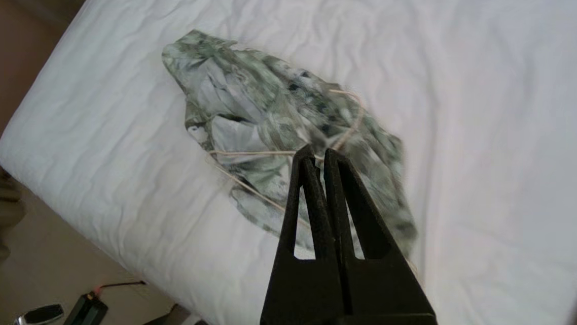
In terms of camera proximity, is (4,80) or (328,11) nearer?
(328,11)

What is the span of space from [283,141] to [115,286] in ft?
3.59

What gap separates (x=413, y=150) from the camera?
53.1 centimetres

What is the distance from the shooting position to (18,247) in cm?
139.5

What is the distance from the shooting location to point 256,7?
70.1 centimetres

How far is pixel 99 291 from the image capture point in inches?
49.69

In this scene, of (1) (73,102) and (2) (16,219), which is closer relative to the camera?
(1) (73,102)

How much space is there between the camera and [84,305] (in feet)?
4.14

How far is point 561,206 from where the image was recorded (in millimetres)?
463

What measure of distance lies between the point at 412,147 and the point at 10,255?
1.68 metres

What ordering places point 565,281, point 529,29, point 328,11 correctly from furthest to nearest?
point 328,11
point 529,29
point 565,281

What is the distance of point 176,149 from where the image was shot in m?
0.66

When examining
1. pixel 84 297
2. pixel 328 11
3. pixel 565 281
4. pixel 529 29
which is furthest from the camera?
pixel 84 297

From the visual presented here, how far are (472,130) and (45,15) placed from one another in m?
1.72

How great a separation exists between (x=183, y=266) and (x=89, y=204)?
25.7cm

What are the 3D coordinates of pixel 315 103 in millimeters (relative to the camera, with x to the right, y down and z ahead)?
(45, -101, 564)

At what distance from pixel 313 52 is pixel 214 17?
0.25 m

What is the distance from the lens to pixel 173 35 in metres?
0.74

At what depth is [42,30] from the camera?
4.738ft

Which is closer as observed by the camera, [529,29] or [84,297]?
[529,29]

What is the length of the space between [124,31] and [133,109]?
20.5 cm

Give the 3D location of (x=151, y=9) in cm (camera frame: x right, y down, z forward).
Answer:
(-31.7, -35.4, 77.1)

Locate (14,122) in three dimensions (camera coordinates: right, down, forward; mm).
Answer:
(-637, -94, 774)
